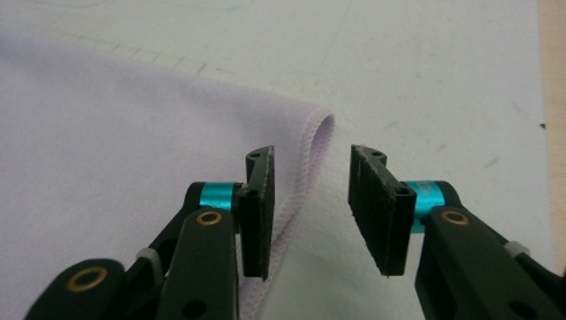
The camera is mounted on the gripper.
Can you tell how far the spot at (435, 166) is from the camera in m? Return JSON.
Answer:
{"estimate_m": 0.14}
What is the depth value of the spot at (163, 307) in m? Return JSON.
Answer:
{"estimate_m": 0.04}
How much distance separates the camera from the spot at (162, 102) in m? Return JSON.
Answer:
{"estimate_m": 0.18}
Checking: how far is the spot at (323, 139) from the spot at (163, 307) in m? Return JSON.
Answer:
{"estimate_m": 0.12}
